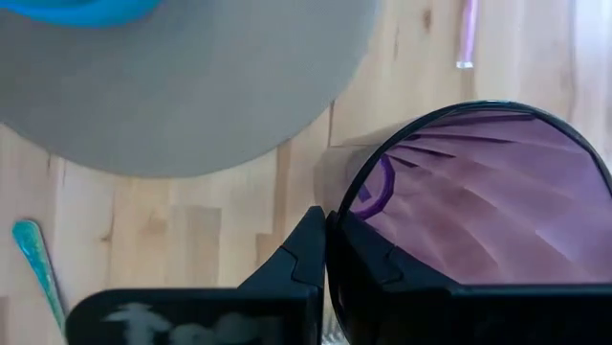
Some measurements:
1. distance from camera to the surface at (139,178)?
0.257 meters.
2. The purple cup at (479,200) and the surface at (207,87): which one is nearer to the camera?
The purple cup at (479,200).
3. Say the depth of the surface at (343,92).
0.272 meters.
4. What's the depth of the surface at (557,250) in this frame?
0.123 meters.
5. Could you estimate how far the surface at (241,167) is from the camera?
0.264 meters.
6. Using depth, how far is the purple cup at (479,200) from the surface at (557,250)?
0.033 meters.
